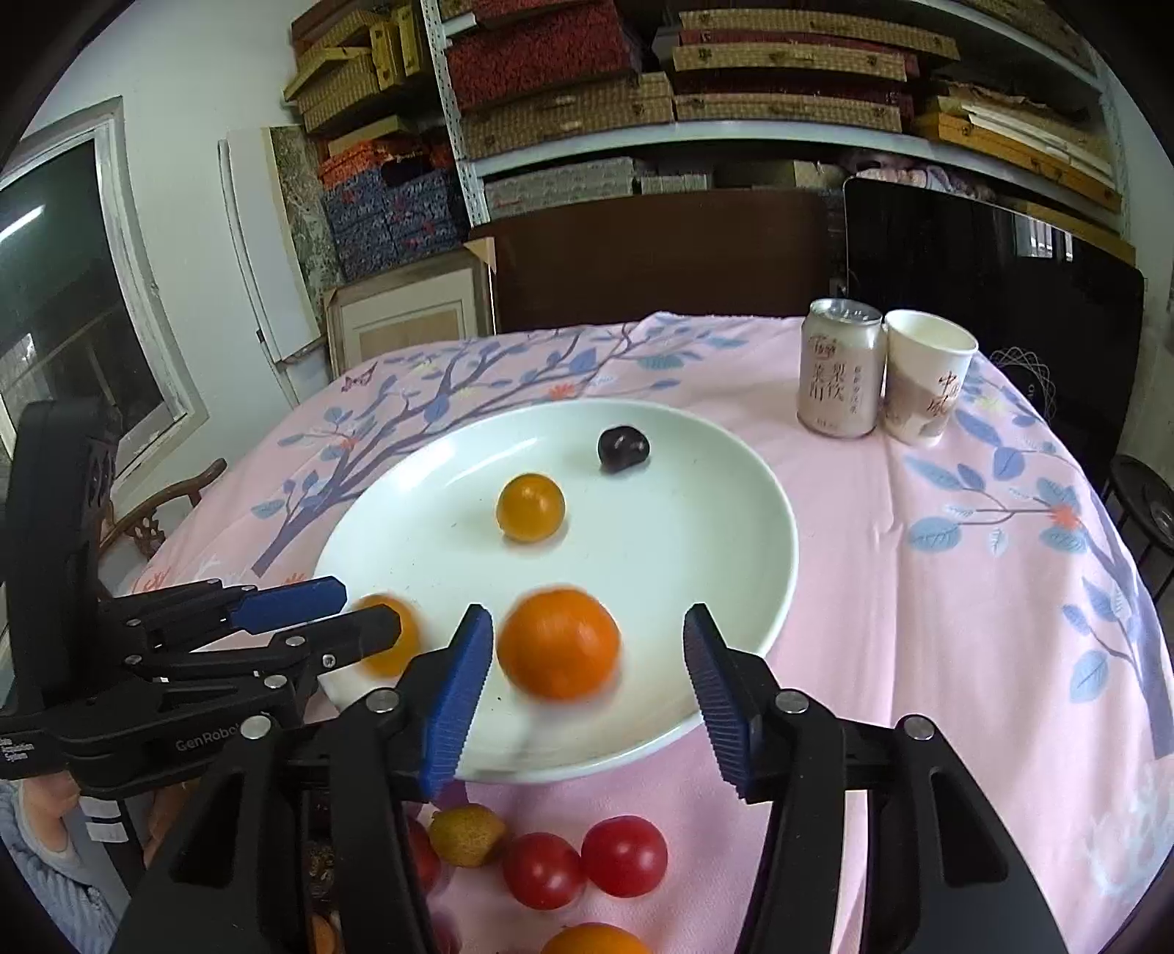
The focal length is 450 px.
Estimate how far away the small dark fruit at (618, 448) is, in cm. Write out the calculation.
Actual size: about 3.2 cm
Opposite edges: (598, 455), (647, 439)
Size in the image = sqrt((647 - 598)^2 + (455 - 439)^2) = 52 px
Depth = focal length * actual size / size in the image = 450 * 3.2 / 52 = 27.7 cm
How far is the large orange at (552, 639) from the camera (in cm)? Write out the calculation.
Actual size: about 4.4 cm
Opposite edges: (507, 617), (612, 670)
Size in the image = sqrt((612 - 507)^2 + (670 - 617)^2) = 118 px
Depth = focal length * actual size / size in the image = 450 * 4.4 / 118 = 16.8 cm
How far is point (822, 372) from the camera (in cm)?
27.2
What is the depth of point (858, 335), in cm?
24.5
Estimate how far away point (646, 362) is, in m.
0.426
